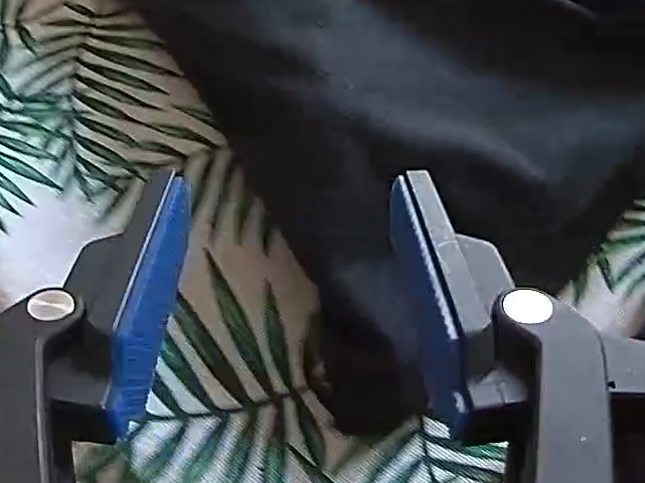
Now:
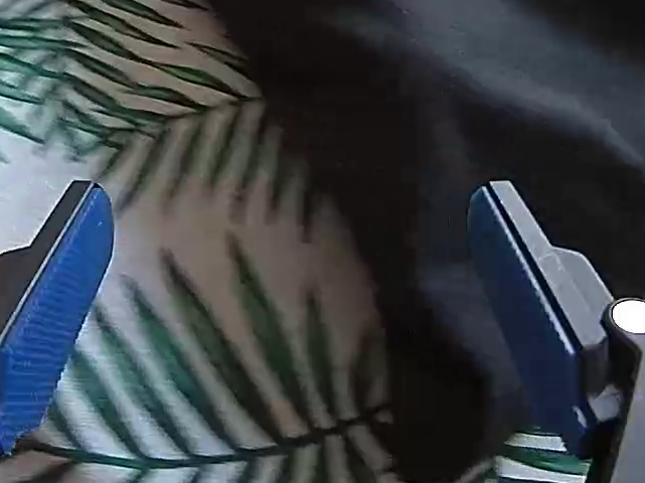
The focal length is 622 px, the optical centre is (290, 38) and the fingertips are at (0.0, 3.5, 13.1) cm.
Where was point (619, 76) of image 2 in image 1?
[527, 107]
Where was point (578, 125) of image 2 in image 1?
[476, 152]
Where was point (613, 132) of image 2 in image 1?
[517, 154]
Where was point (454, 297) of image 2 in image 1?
[368, 290]
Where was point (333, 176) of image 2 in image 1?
[283, 203]
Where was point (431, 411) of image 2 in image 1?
[358, 379]
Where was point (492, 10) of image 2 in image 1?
[408, 62]
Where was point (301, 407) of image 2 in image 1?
[262, 377]
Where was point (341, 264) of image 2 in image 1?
[292, 269]
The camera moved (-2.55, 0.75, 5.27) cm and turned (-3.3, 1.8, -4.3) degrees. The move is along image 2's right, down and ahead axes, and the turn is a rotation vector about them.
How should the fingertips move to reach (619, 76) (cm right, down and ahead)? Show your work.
Same point in image 1: (527, 107)
Lens distortion: too large to triangulate
Depth ~ 18.6 cm
Right of the camera ~ 11.0 cm
Down from the camera ~ 1.3 cm
Offset = (right, down, depth) - fingertips = (11.0, 1.3, 18.6) - (0.0, 3.5, 13.1) = (11.0, -2.2, 5.5) cm
Would closing now pinch that exact spot? no
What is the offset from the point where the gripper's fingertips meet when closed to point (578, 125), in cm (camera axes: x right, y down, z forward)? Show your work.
Same point in image 1: (476, 152)
Lens distortion: too large to triangulate
Depth ~ 16.1 cm
Right of the camera ~ 8.1 cm
Down from the camera ~ 2.5 cm
Offset = (right, down, depth) - fingertips = (8.1, 2.5, 16.1) - (0.0, 3.5, 13.1) = (8.1, -1.0, 3.0) cm
Would closing now pinch that exact spot? no
